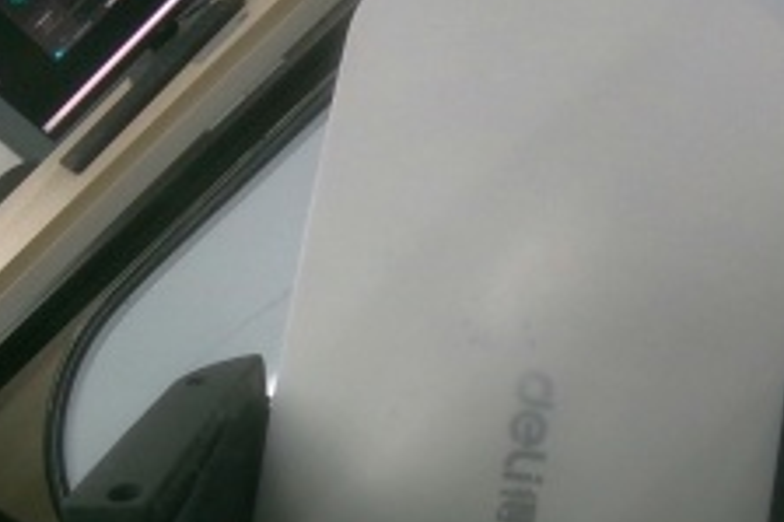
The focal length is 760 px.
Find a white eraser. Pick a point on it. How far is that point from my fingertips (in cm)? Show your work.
Where the fingertips would meet: pixel (502, 408), depth ≈ 11.4 cm
White eraser: pixel (526, 404), depth ≈ 8.7 cm
Ahead = object depth − fingertip depth = 8.7 − 11.4 = -2.7 cm
Right of the fingertips ≈ 0.1 cm
Down from the fingertips ≈ -0.2 cm
Distance = √(ahead² + right² + down²) = √((-2.7)² + 0.1² + (-0.2)²) = 2.7 cm
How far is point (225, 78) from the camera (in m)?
1.17
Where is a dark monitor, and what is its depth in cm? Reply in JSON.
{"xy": [22, 15], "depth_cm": 137.0}
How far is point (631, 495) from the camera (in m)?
0.09
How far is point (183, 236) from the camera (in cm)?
12.5
